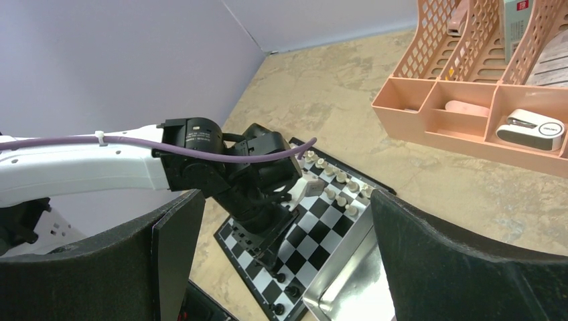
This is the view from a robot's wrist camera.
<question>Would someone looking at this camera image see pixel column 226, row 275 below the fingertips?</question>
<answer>yes</answer>
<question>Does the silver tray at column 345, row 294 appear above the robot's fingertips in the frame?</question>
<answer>no</answer>
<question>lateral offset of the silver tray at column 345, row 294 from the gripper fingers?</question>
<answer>8.4 cm right</answer>
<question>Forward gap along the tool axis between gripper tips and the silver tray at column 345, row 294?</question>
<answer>3.5 cm</answer>
